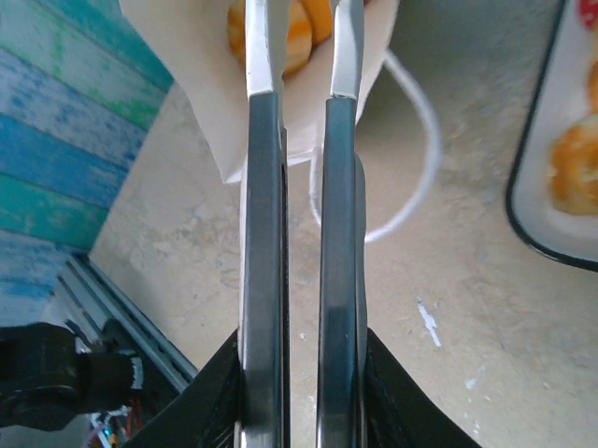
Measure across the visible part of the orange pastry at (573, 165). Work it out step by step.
Real span ≈ 5.6 cm
Edge pixels: (573, 126), (573, 214)
Span in pixels = 214 − 126 = 88 px
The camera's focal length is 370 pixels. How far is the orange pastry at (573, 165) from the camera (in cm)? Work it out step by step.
Depth = focal length × real span / span in pixels = 370 × 5.6 / 88 = 23.5 cm
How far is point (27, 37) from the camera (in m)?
0.512
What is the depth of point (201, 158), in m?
0.499
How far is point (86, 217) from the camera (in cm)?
64.5
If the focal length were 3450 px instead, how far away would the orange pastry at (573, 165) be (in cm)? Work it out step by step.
Depth = focal length × real span / span in pixels = 3450 × 5.6 / 88 = 219.5 cm
